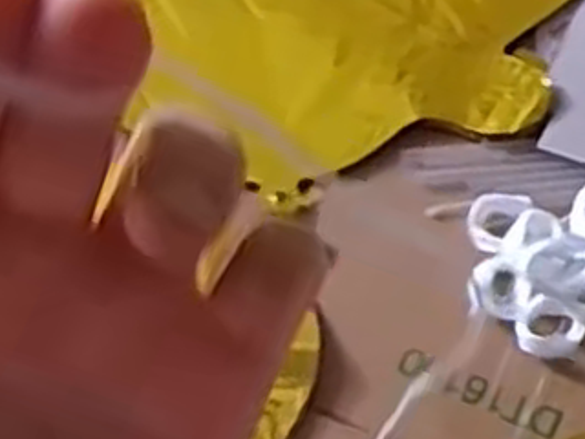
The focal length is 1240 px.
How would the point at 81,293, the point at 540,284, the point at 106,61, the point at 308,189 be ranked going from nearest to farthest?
the point at 106,61 → the point at 81,293 → the point at 540,284 → the point at 308,189

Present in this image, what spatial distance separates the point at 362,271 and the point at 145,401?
305mm

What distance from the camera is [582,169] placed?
51.2 cm

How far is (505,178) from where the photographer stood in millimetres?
514

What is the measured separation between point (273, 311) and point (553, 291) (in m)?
0.28

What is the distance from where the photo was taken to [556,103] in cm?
52.5

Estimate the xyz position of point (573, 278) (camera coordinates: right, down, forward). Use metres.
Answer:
(0.106, 0.022, 0.463)

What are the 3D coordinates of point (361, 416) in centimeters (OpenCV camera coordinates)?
(2.6, 7.3, 46.2)

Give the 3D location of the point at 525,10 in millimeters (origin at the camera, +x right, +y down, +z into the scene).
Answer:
(107, -96, 568)

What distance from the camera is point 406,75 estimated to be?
545 millimetres

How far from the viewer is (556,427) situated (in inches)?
17.87

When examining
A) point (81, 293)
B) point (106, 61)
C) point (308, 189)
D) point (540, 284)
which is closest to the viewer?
point (106, 61)

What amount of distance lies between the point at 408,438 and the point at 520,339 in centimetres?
5.8

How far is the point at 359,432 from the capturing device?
45.9 cm

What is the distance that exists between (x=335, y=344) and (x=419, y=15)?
0.17 metres

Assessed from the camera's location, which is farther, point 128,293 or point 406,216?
point 406,216

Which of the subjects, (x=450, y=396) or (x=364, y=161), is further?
(x=364, y=161)

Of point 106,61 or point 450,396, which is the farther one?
point 450,396

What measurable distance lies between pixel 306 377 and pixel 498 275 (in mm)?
86

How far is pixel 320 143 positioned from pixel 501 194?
0.08 m

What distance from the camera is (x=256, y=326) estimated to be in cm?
20.2

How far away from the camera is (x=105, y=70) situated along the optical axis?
151 millimetres

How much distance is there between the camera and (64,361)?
7.94 inches
